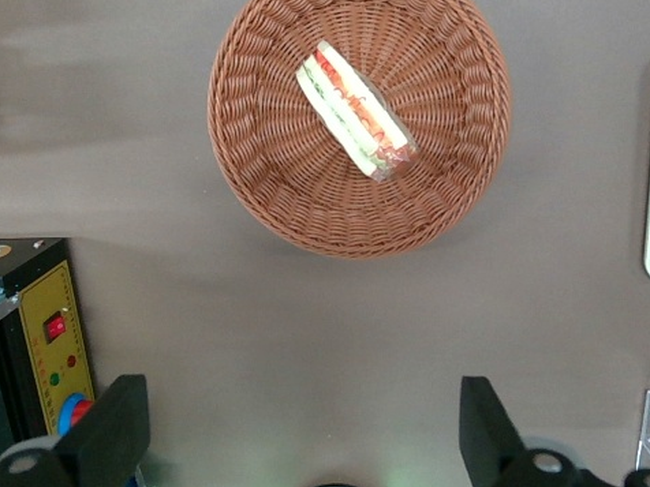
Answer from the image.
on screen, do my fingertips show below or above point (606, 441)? above
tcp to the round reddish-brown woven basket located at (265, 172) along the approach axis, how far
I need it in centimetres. 41.6
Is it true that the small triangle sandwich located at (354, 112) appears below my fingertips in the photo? no
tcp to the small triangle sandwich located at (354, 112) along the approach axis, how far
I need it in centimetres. 32.6
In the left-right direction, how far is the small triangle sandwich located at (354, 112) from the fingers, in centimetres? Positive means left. -2.0
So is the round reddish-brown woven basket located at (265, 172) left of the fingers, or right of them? left
